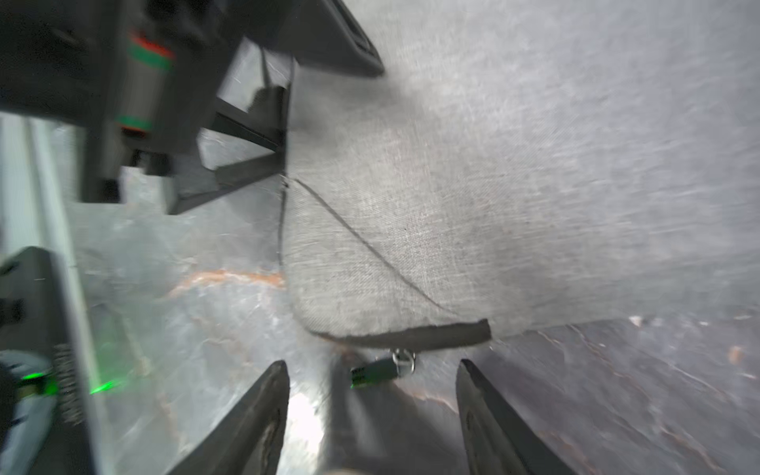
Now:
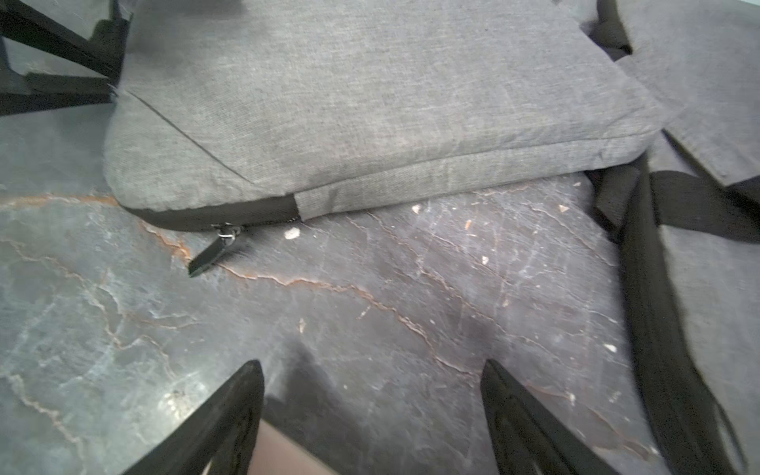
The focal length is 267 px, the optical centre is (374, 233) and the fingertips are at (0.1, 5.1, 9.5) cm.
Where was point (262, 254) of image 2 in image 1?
[429, 367]
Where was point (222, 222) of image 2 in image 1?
[401, 348]
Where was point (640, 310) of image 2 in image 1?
out of view
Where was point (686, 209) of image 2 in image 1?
out of view
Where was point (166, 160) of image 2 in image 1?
[346, 278]
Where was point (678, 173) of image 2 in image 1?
out of view
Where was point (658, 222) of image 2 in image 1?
out of view
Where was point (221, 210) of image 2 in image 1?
[402, 336]
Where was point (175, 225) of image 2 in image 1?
[349, 342]
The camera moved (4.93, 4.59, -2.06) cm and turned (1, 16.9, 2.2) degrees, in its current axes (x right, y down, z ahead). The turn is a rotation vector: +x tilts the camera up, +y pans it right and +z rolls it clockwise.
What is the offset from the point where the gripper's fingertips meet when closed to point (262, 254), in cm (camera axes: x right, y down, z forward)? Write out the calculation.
Match in image 1: (429, 367)
Lens distortion: small
Without the rotation = (429, 367) rotated by (-1, -16.9, -2.2) degrees = (355, 370)
Shift in y = 370 − 254 = 116 px
Pixels from centre = 370 − 233 = 137 px
Depth = (focal length × move down − pixels from centre × move ahead) ÷ shift = (267 × 4.59 − 137 × (-2.06)) ÷ 116 = (1225.53 − (-282.22)) ÷ 116 = 1507.75 ÷ 116 = 13.0 cm
Right of the camera = (x − centre x) × depth ÷ focal length = (262 − 374) × 13.0 ÷ 267 = -5.5 cm
Down from the camera = (y − centre y) × depth ÷ focal length = (254 − 233) × 13.0 ÷ 267 = 1.0 cm
Offset = (right, down, depth) − fingertips = (-5.5, 1.0, 13.0) − (0.1, 5.1, 9.5) = (-5.6, -4.1, 3.5) cm
Would closing now pinch that exact spot? no
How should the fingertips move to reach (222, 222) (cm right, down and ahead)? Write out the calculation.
Match in image 1: (401, 348)
Lens distortion: small
Without the rotation = (401, 348) rotated by (-1, -16.9, -2.2) degrees = (326, 355)
Shift in y = 355 − 222 = 133 px
Pixels from centre = 355 − 233 = 122 px
Depth = (focal length × move down − pixels from centre × move ahead) ÷ shift = (267 × 4.59 − 122 × (-2.06)) ÷ 133 = (1225.53 − (-251.32)) ÷ 133 = 1476.85 ÷ 133 = 11.1 cm
Right of the camera = (x − centre x) × depth ÷ focal length = (222 − 374) × 11.1 ÷ 267 = -6.3 cm
Down from the camera = (y − centre y) × depth ÷ focal length = (222 − 233) × 11.1 ÷ 267 = -0.5 cm
Offset = (right, down, depth) − fingertips = (-6.3, -0.5, 11.1) − (0.1, 5.1, 9.5) = (-6.4, -5.6, 1.6) cm
Would closing now pinch that exact spot? no
